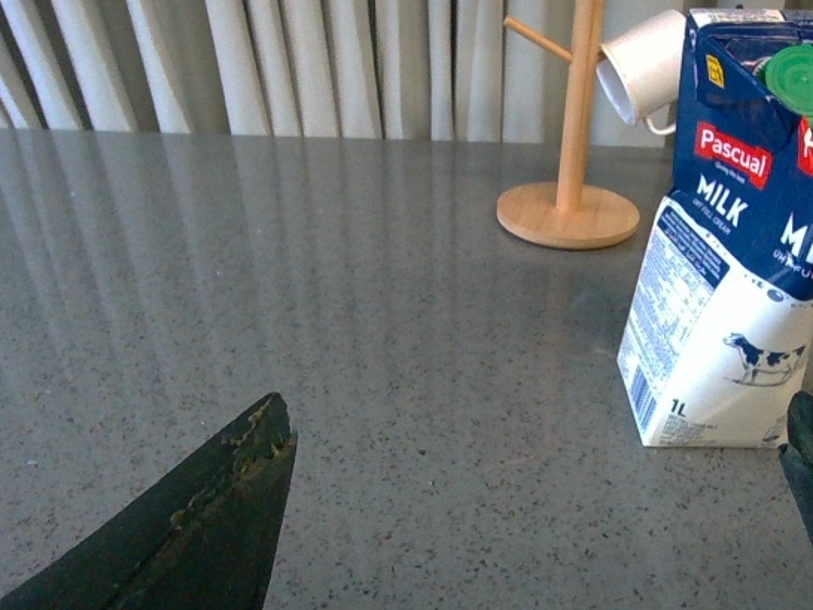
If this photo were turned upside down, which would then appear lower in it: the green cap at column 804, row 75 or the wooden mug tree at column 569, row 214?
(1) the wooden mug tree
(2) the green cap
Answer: 2
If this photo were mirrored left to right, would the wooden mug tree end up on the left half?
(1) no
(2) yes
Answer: 2
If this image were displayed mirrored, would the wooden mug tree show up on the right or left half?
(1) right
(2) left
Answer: 2
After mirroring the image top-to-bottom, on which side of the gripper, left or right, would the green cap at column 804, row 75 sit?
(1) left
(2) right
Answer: 2
